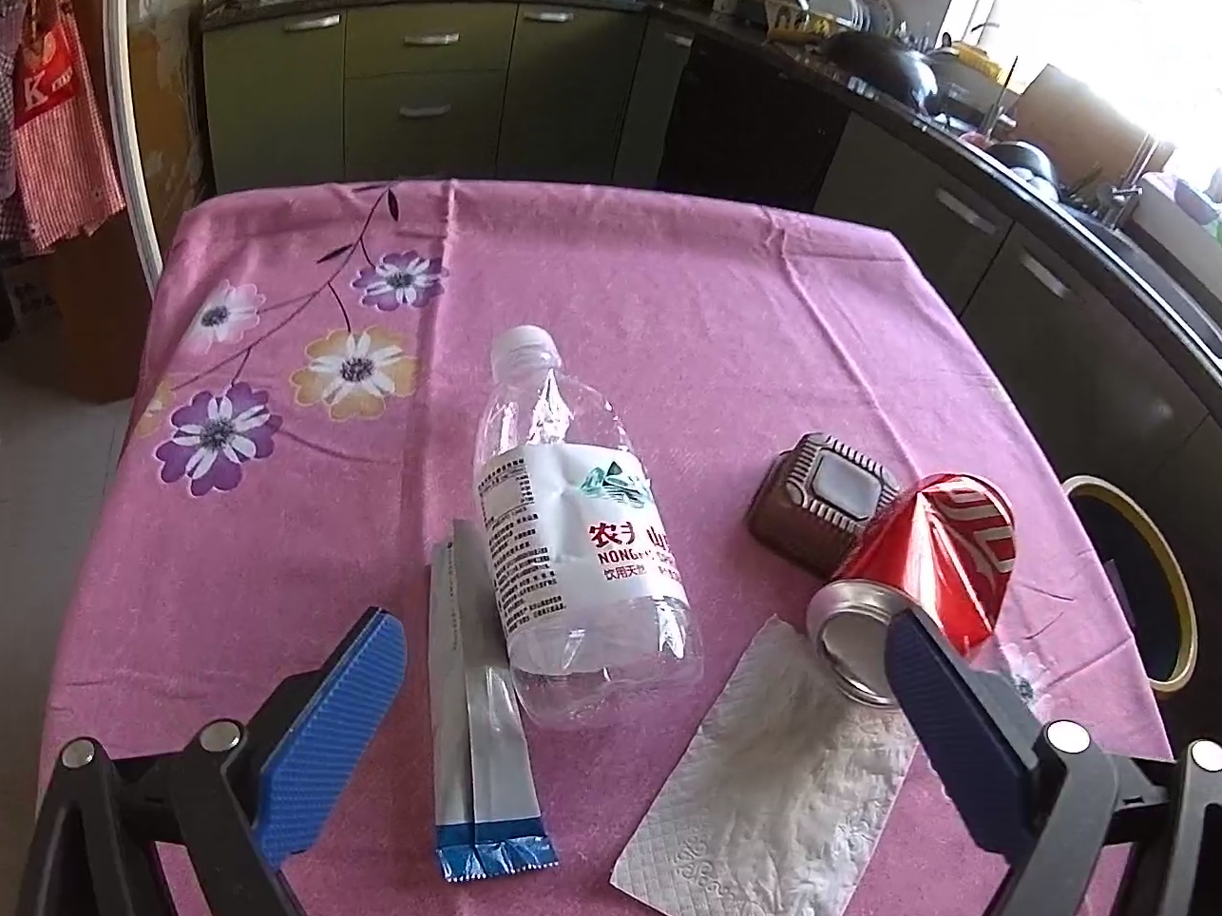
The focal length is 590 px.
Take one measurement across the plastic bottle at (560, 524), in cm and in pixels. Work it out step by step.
True span ≈ 5.7 cm
Edges: (487, 545), (653, 499)
Span in the image = √((653 - 487)² + (545 - 499)²) = 172 px
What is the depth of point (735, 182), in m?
1.269
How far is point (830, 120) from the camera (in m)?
0.960
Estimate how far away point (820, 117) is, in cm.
97.9
